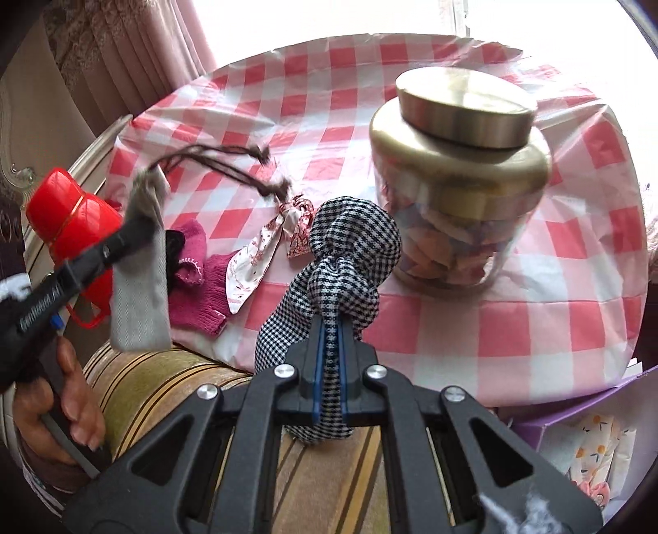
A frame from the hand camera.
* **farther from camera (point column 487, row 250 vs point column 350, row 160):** point column 350, row 160
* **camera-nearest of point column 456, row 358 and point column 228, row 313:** point column 456, row 358
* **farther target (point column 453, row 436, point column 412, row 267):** point column 412, row 267
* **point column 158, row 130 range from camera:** 15in
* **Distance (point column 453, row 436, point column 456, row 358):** 6in
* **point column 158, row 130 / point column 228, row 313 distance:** 17in
